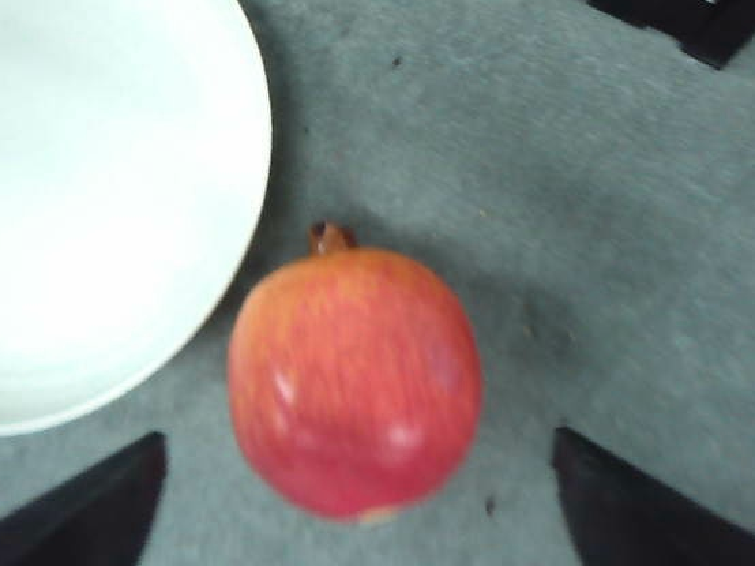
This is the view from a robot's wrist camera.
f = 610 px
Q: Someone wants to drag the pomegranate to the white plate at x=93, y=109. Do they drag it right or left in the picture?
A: Left
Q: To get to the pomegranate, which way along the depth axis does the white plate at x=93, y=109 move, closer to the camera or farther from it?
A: Closer
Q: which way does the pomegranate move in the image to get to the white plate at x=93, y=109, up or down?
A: Up
